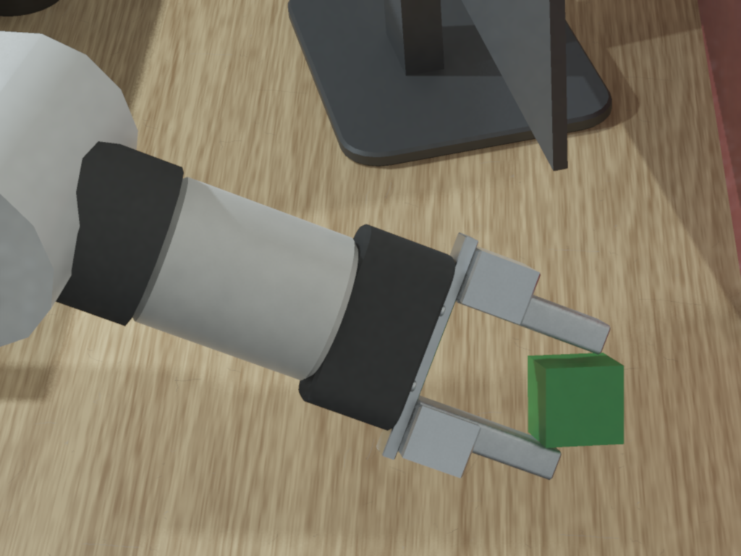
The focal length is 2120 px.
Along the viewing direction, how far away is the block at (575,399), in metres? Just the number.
0.899
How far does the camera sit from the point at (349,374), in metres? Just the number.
0.883
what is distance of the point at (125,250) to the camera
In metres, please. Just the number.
0.844
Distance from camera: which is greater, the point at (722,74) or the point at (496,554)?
point at (722,74)
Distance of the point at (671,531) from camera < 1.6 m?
Yes.
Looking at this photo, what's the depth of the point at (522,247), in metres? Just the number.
1.191
